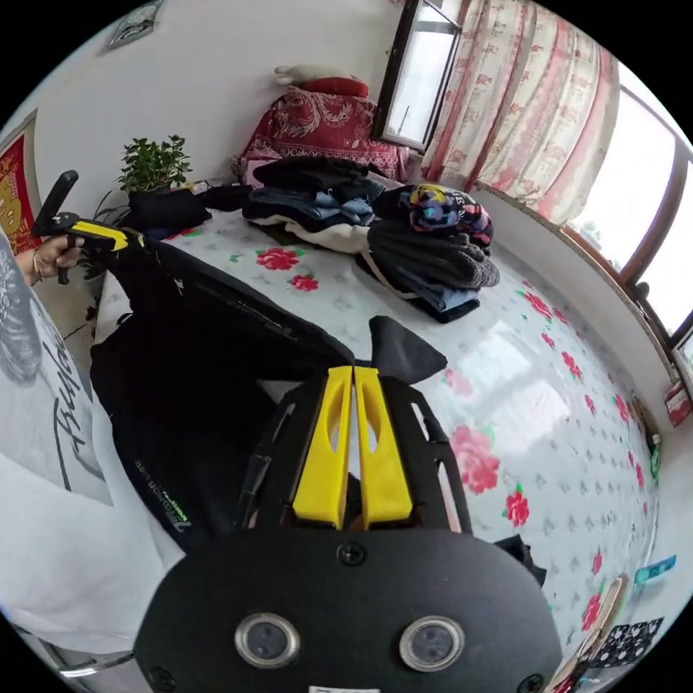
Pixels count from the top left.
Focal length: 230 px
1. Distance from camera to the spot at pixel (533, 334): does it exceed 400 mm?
yes
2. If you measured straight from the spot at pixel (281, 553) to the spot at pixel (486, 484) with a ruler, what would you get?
That's roughly 59.7 cm.
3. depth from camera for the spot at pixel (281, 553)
Estimated at 3.9 cm.
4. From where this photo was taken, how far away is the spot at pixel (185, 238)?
Close to 87.7 cm.
